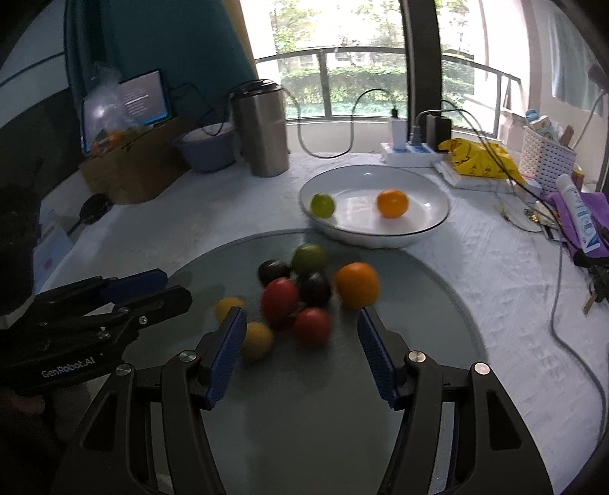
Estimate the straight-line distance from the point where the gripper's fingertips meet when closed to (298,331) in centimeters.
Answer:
2.9

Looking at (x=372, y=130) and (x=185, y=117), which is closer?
(x=185, y=117)

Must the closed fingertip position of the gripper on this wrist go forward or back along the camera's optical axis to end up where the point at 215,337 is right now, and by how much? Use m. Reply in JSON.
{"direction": "back", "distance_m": 0.040}

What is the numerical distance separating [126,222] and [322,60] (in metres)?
1.82

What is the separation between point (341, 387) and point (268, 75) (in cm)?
210.2

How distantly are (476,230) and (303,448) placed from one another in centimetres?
28.4

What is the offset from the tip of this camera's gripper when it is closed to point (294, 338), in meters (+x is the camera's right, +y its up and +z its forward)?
(-0.007, -0.031, 0.037)

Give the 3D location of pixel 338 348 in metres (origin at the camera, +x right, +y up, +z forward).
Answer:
(0.027, -0.072, 0.155)

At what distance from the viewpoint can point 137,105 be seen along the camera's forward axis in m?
0.39

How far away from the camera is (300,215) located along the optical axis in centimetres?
29.6

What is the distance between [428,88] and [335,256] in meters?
0.43

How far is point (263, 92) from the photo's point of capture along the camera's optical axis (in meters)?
0.30

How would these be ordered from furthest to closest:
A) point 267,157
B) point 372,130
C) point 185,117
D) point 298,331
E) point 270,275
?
point 372,130 → point 185,117 → point 267,157 → point 270,275 → point 298,331

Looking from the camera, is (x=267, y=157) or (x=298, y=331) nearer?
(x=298, y=331)

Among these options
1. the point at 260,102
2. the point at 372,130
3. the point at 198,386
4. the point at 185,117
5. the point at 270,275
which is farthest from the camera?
the point at 372,130

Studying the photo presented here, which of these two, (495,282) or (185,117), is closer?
(495,282)

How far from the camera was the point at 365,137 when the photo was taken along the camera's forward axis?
166.6cm

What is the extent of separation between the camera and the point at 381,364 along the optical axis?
0.259ft

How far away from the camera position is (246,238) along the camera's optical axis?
0.27 m

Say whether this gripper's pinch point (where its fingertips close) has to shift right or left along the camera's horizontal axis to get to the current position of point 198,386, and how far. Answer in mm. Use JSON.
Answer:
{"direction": "left", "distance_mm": 36}

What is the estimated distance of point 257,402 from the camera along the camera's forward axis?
13.0 centimetres

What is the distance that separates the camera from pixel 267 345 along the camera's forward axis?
149 mm

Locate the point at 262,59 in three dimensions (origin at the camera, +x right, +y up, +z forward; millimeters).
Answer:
(-321, 1563, 1451)

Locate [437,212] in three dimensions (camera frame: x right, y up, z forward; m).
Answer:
(0.153, 0.040, 0.229)

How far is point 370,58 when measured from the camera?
1.28m

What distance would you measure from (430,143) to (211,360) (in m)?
0.46

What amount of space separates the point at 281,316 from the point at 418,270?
5.16 inches
